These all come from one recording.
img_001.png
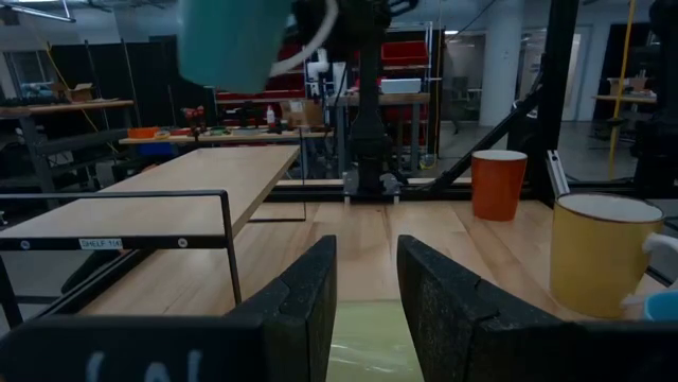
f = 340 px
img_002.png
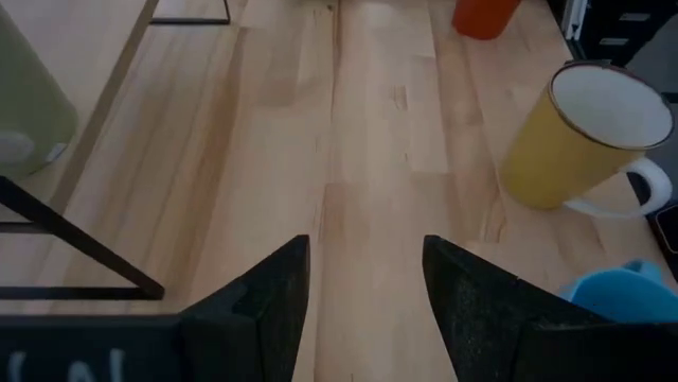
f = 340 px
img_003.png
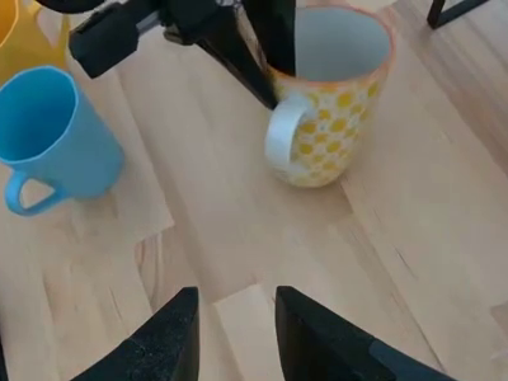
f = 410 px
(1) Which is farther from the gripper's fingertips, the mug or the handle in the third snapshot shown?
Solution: the mug
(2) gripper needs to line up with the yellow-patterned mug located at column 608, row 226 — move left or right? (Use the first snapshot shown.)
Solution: right
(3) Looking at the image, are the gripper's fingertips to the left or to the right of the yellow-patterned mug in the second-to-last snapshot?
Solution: left
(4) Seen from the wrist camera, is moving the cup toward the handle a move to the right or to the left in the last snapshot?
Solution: right
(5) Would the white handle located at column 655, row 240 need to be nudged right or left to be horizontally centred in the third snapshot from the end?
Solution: left
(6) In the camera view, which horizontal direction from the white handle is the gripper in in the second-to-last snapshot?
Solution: left
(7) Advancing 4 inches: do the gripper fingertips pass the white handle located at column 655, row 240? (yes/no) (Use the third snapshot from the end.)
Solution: no
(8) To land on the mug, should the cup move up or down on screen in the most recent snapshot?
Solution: down
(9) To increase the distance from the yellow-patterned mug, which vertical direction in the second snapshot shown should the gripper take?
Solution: down
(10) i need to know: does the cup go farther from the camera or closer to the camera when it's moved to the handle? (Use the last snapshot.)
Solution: closer
